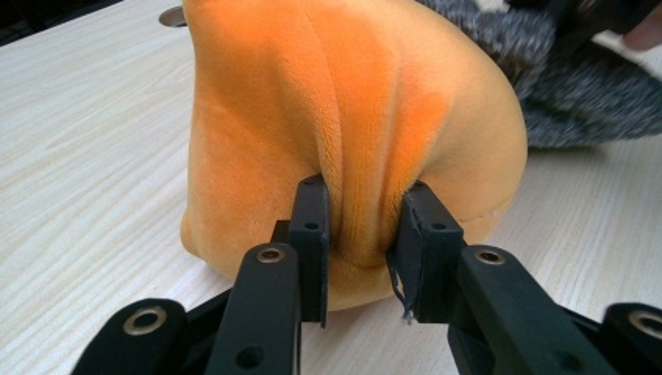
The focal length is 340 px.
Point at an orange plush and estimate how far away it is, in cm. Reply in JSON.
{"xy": [350, 92], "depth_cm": 10.3}
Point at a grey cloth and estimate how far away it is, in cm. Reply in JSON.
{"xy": [589, 96], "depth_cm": 15.7}
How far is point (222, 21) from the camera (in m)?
0.11
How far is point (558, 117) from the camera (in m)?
0.17
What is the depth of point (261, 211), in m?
0.10
